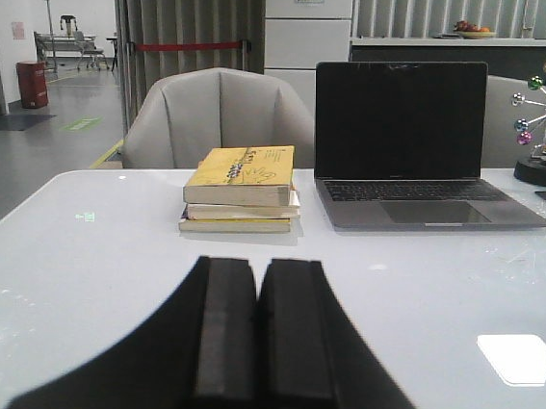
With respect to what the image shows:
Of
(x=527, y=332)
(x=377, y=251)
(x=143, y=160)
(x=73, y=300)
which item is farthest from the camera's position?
(x=143, y=160)

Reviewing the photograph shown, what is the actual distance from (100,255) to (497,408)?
17.64 inches

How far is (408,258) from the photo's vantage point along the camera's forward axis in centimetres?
58.8

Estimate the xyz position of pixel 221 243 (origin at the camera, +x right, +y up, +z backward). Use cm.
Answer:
(-6.7, -5.2, -61.8)

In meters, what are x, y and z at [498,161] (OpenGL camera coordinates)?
(0.509, 0.099, -1.088)

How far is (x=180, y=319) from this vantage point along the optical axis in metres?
0.088

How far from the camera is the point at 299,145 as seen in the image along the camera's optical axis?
1.113m

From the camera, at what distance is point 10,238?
62.9 centimetres

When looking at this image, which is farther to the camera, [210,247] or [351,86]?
[351,86]

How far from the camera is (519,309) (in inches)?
19.25

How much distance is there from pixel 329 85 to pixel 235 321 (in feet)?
2.515

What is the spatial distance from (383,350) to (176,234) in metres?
0.329

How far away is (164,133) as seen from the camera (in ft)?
3.701

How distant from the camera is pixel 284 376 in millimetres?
75

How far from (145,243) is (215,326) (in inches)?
21.68

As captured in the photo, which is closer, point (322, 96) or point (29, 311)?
point (29, 311)

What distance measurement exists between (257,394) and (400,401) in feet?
0.069

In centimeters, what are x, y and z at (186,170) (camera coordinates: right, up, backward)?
(-16.9, 6.6, -91.6)

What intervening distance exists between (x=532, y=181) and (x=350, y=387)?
0.925 m

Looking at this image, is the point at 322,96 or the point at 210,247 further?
the point at 322,96

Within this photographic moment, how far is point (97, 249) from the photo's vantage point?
0.599 m

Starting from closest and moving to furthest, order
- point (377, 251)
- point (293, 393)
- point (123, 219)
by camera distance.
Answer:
point (293, 393) < point (377, 251) < point (123, 219)

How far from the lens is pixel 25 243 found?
61.1 cm
